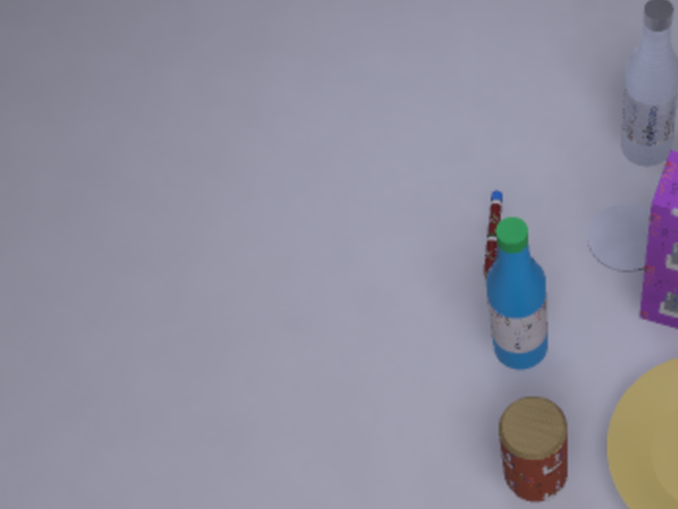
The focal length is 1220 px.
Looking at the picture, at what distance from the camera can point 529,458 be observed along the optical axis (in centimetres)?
112.3

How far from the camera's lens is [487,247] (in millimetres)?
1378

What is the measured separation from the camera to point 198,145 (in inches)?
60.54

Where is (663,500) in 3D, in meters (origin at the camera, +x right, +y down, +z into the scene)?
(0.326, 0.247, 1.191)

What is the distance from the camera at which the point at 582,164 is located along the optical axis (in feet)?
4.697

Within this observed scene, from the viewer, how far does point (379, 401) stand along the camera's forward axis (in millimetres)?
1312

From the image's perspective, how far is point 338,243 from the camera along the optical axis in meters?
1.428

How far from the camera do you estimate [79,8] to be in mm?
1690

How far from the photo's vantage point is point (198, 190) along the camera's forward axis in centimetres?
150.1

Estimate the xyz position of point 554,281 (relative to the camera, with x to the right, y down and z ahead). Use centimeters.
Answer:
(24.2, 2.9, 135.5)
